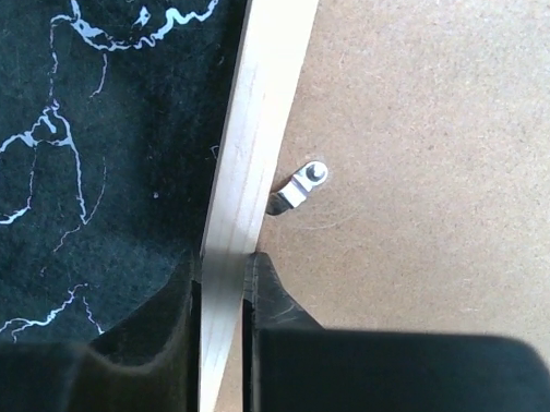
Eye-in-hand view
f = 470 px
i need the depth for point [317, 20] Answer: 4.8 inches
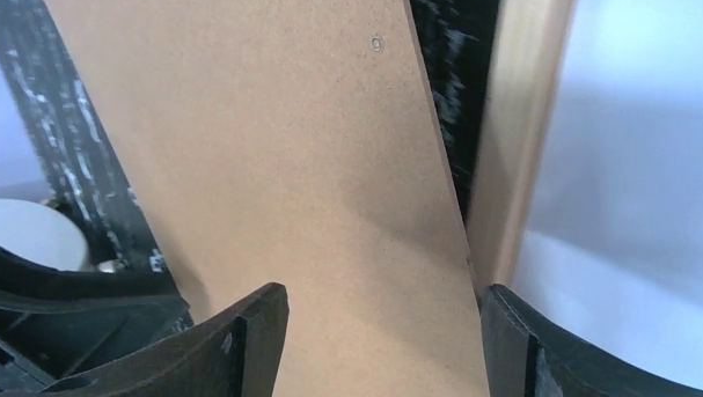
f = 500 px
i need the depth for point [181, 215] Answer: 13.0 inches
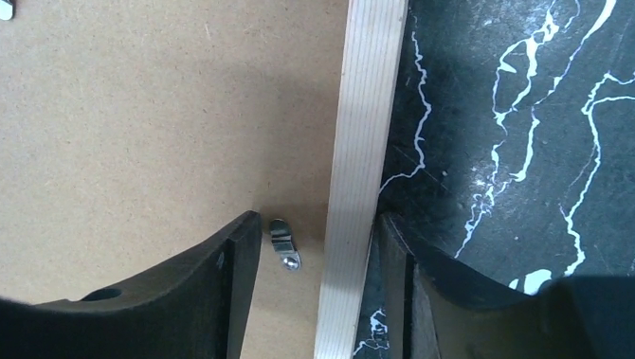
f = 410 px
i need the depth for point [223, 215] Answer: 6.2 inches
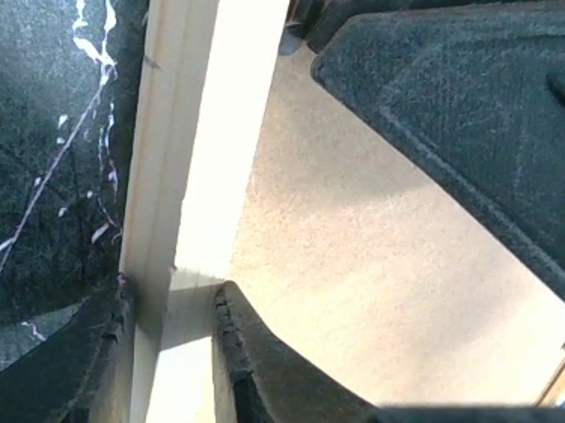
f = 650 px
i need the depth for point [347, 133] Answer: 6.2 inches
